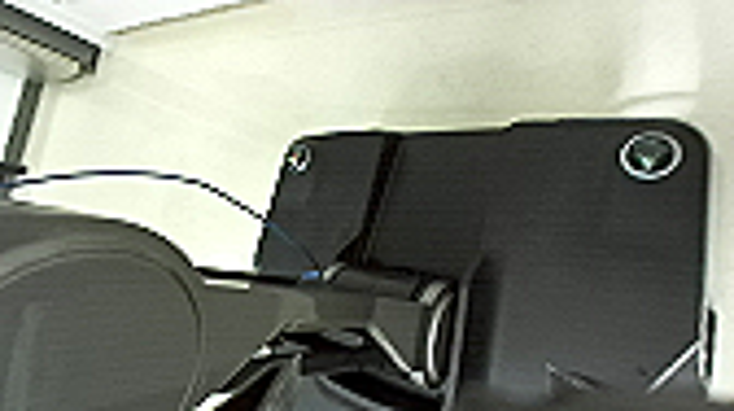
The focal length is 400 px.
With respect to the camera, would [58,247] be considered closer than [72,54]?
Yes

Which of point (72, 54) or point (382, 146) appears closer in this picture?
point (382, 146)

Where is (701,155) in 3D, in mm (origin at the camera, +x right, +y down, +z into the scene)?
(353, -52, 415)

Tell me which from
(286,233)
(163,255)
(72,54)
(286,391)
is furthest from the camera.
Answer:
(72,54)

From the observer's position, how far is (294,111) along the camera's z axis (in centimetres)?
117.8

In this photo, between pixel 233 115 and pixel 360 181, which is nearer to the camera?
pixel 360 181

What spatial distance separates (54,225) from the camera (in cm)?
18.5

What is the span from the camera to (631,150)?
17.51 inches

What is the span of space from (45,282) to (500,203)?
45.4cm

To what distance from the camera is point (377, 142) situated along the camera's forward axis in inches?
26.18

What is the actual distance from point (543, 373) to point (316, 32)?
3.583ft

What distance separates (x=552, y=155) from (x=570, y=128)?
0.039m

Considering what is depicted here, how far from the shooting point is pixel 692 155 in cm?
41.9

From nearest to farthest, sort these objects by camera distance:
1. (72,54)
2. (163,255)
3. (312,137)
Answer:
1. (163,255)
2. (312,137)
3. (72,54)

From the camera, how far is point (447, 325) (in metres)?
0.456

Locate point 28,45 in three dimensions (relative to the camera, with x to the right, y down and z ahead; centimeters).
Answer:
(-163.2, -76.9, 190.4)

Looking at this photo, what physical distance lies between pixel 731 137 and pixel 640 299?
41.3cm

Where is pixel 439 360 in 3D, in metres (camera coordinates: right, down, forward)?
(0.082, 0.176, 0.445)

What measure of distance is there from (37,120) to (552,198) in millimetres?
3068

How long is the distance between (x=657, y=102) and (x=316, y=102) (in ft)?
2.610

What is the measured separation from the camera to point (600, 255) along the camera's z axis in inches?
17.37

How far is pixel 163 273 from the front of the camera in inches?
8.79

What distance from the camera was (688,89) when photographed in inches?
26.43
